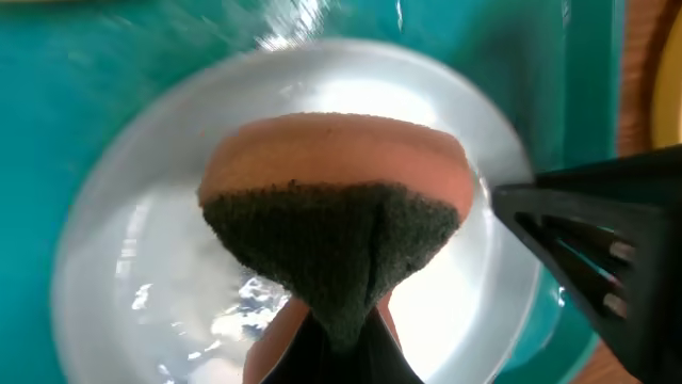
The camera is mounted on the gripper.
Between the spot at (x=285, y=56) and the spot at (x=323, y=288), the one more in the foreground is the spot at (x=323, y=288).
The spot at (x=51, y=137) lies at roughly 113 millimeters from the camera.
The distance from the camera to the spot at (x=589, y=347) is 191 millimeters.
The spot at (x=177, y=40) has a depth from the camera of 115 millimeters.
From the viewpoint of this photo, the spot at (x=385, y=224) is 68 millimeters away.
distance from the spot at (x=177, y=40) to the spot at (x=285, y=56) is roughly 36 millimeters
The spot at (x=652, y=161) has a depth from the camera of 108 millimeters.
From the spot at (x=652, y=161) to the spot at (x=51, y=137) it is 194 millimeters.
